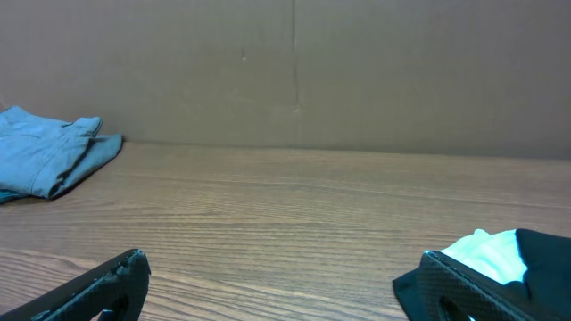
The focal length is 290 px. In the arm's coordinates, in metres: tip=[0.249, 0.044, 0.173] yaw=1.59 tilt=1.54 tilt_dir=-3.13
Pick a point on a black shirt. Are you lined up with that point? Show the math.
Black shirt: at (546, 259)
Spot straight below the gripper: below the image
Offset right in the image ≈ 0.269 m
Offset up in the image ≈ 0.155 m
Image right, in the arm's axes = (cos(yaw), sin(yaw)) = (cos(1.59), sin(1.59)) = (-0.019, 1.000)
Image up, in the arm's axes = (-sin(yaw), cos(yaw)) = (-1.000, -0.019)
Move = offset right × image right + offset up × image up = 0.269 × (-0.019, 1.000) + 0.155 × (-1.000, -0.019) = (-0.160, 0.266) m
Target = tip + move = (0.249, 0.044) + (-0.160, 0.266) = (0.089, 0.310) m
Distance to move = √((-0.160)² + 0.266²) = 0.310 m
Lined up (within 0.02 m)? 0.310 ≥ 0.02, so no
